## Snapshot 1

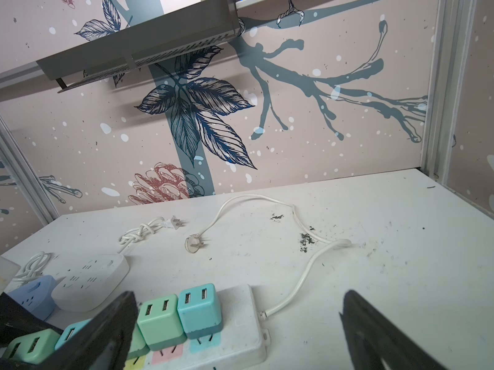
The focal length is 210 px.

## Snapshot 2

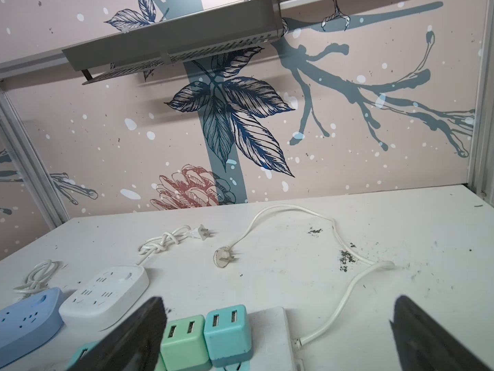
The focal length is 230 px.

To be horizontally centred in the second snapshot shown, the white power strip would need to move right.
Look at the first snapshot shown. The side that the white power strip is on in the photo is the left.
